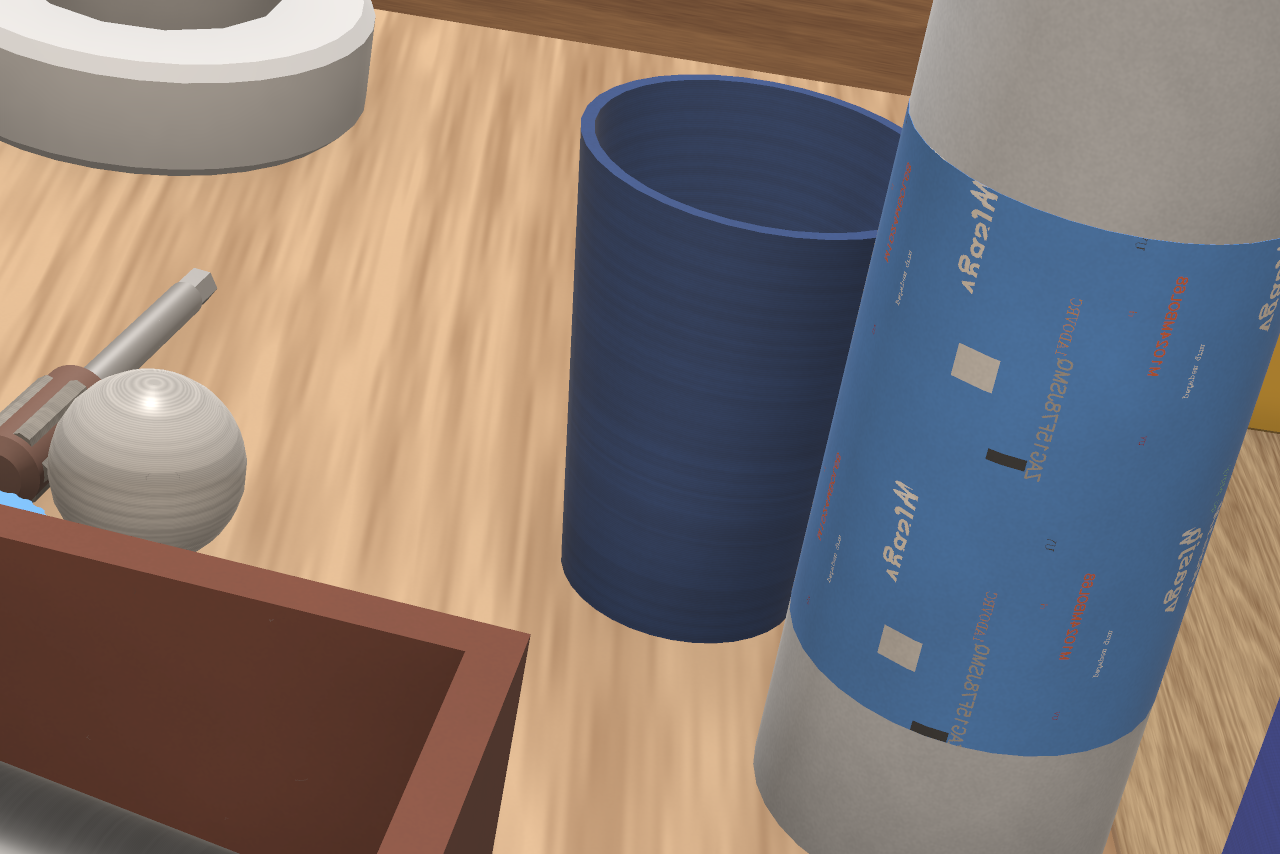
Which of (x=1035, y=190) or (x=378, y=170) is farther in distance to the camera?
(x=378, y=170)

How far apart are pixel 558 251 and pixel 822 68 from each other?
2.417ft

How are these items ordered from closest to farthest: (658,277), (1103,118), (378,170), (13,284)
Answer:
1. (1103,118)
2. (658,277)
3. (13,284)
4. (378,170)

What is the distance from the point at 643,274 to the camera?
499 mm

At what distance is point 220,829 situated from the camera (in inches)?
17.01

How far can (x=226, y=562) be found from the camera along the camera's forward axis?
0.414 meters

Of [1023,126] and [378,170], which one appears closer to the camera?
[1023,126]

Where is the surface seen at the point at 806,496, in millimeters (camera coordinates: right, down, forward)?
(36, 15, 532)

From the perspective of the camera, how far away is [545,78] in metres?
0.815

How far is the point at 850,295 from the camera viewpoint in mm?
497

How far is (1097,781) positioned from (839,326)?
105mm

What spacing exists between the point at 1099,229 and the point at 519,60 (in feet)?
1.449

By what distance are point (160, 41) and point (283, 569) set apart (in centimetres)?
21.8

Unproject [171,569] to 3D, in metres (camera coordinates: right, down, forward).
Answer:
(-0.079, 0.024, 0.410)

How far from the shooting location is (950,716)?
461 millimetres

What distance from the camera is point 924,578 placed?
0.450 m

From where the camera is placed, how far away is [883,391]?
0.447 meters
